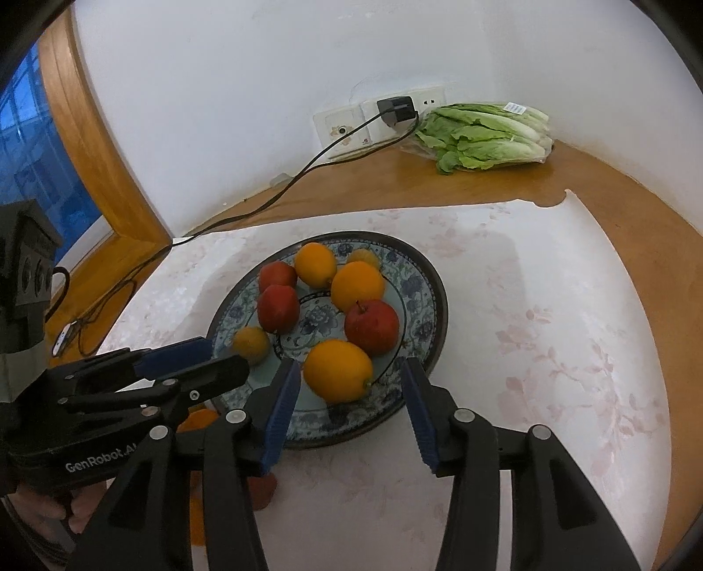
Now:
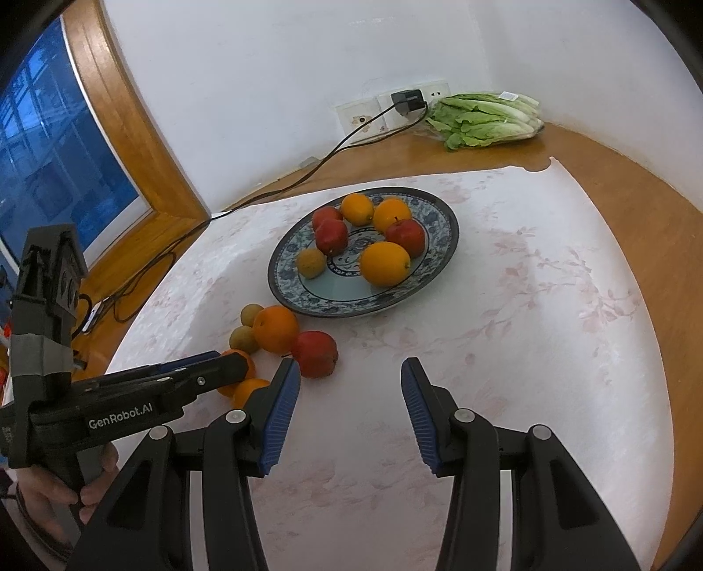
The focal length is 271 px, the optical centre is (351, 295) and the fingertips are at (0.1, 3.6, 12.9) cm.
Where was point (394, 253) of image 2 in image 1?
[350, 361]
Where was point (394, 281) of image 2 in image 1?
[348, 397]
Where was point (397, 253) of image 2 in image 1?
[354, 361]
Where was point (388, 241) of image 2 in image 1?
[344, 339]
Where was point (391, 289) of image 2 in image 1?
[346, 404]
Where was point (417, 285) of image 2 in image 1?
[380, 406]
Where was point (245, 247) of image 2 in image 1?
[194, 294]
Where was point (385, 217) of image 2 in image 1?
[347, 290]
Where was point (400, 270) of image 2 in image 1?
[355, 388]
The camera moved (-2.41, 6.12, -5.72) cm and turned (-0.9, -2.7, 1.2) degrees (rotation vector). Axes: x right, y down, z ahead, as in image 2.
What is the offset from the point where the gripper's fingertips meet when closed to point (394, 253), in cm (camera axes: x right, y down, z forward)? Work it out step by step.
Same point in image 1: (350, 361)
Lens distortion: small
Without the rotation = (350, 361) rotated by (0.9, 2.7, -1.2) degrees = (364, 356)
Disparity in y = 356 - 253 = 103 px
Pixels from centre = 356 - 295 = 61 px
Depth = (focal length * move down - pixels from centre * move ahead) / disparity = (271 * 6.12 - 61 * (-5.72)) / 103 = (1658.52 - (-348.92)) / 103 = 2007.44 / 103 = 19.5 cm
Right of the camera = (x - centre x) * depth / focal length = (394 - 351) * 19.5 / 271 = 3.1 cm
Down from the camera = (y - centre y) * depth / focal length = (253 - 295) * 19.5 / 271 = -3.0 cm
Offset = (right, down, depth) - fingertips = (3.1, -3.0, 19.5) - (0.1, 3.6, 12.9) = (3.0, -6.6, 6.6) cm
Between the fingers? no
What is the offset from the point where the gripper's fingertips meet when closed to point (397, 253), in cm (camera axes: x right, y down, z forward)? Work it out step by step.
Same point in image 1: (354, 361)
Lens distortion: small
Without the rotation = (354, 361) rotated by (0.9, 2.7, -1.2) degrees = (368, 356)
Disparity in y = 356 - 253 = 103 px
Pixels from centre = 356 - 295 = 61 px
Depth = (focal length * move down - pixels from centre * move ahead) / disparity = (271 * 6.12 - 61 * (-5.72)) / 103 = (1658.52 - (-348.92)) / 103 = 2007.44 / 103 = 19.5 cm
Right of the camera = (x - centre x) * depth / focal length = (397 - 351) * 19.5 / 271 = 3.3 cm
Down from the camera = (y - centre y) * depth / focal length = (253 - 295) * 19.5 / 271 = -3.0 cm
Offset = (right, down, depth) - fingertips = (3.3, -3.0, 19.5) - (0.1, 3.6, 12.9) = (3.2, -6.6, 6.6) cm
Between the fingers? no
